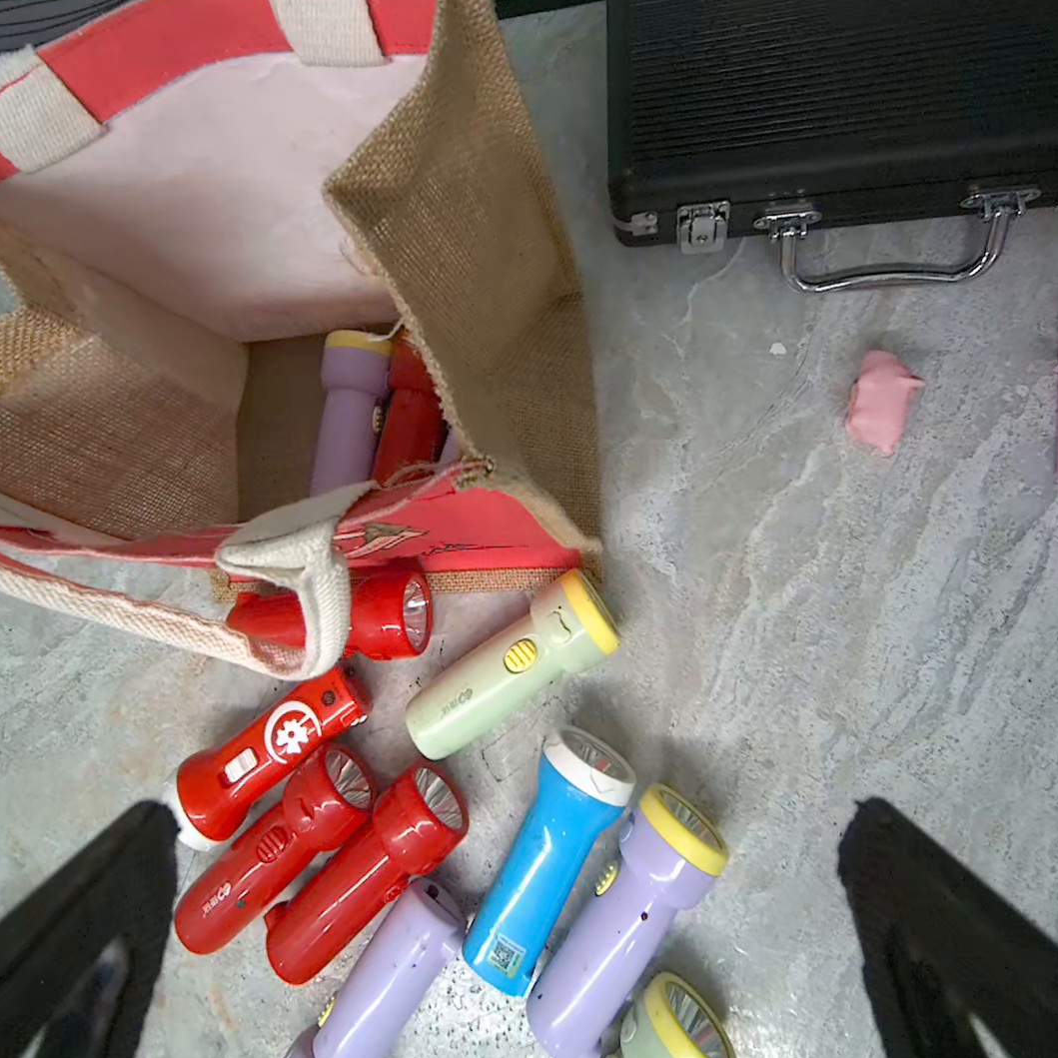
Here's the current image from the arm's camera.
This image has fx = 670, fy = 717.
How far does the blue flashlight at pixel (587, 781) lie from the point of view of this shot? 12.7 in
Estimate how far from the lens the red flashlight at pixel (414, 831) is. 13.6 in
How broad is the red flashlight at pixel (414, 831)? 1.4 in
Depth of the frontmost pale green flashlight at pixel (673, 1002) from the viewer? 12.8 in
